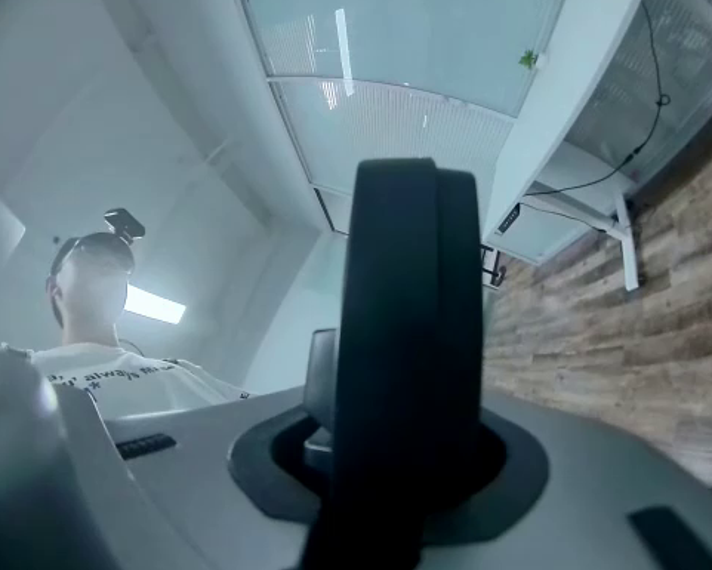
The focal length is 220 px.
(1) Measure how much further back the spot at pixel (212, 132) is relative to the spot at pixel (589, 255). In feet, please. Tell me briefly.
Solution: The spot at pixel (212, 132) sits 2.9 ft further back.
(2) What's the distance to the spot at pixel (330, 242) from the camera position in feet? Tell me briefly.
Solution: Close to 9.4 ft.
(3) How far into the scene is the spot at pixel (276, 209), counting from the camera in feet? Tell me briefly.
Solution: 9.6 ft.
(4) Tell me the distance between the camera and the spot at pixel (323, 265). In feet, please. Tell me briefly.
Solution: Around 9.1 ft.
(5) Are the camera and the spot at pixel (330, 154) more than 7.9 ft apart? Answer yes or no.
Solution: no
